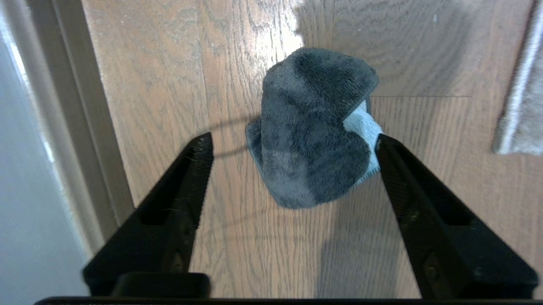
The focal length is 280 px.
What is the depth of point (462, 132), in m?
0.265
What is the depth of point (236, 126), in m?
0.298
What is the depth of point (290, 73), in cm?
22.7
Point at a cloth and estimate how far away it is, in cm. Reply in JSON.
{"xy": [310, 126], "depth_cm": 24.3}
